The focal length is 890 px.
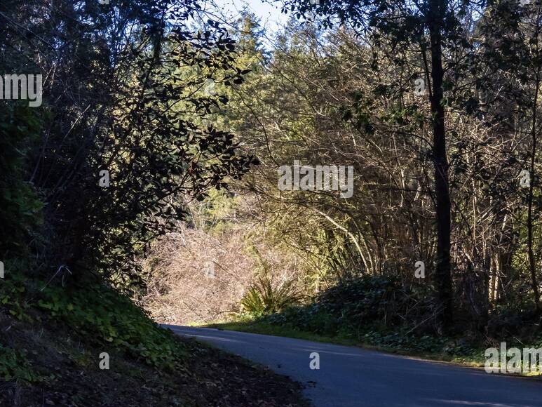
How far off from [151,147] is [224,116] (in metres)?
12.9

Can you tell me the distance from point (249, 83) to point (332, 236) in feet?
16.7

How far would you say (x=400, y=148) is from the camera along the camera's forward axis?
22192mm

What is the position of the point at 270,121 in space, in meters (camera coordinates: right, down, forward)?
(-0.02, -2.26, 24.80)

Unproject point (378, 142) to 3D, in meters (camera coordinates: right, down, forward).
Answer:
(2.76, -1.57, 22.69)

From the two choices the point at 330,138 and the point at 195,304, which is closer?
the point at 330,138

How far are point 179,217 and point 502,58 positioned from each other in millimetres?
7991

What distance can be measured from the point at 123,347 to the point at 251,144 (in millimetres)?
13465

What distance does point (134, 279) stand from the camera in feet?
45.6

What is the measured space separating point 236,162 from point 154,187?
1.24 m

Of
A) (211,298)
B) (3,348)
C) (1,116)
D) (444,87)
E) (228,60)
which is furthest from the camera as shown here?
(211,298)

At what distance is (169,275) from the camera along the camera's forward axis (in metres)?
33.4

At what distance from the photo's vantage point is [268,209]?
88.7 ft

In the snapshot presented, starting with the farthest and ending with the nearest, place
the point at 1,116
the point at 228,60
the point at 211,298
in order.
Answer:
the point at 211,298, the point at 228,60, the point at 1,116

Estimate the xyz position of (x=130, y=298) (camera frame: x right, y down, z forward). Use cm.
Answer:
(-221, 150, 1415)

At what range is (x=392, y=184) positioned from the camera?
23.0 m

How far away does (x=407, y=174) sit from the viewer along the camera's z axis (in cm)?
2261

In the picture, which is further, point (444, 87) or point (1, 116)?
point (444, 87)

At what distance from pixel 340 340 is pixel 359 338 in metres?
0.48

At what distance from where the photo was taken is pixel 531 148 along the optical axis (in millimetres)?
19052

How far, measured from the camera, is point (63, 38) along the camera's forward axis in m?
11.5

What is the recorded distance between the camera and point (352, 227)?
995 inches

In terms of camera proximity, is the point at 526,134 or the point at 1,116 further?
the point at 526,134
